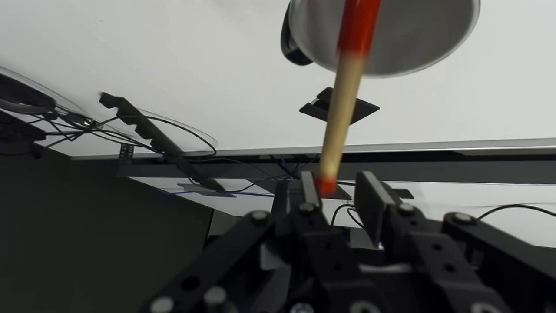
Which is nearer to us in this shot, pixel (39, 141) or pixel (147, 183)?
Answer:
pixel (39, 141)
If I'm looking through this camera, how far away is pixel (331, 212) in meters?
Answer:
around 1.066 metres
Depth reading at pixel (465, 190) in meters?
Answer:
around 0.624 metres
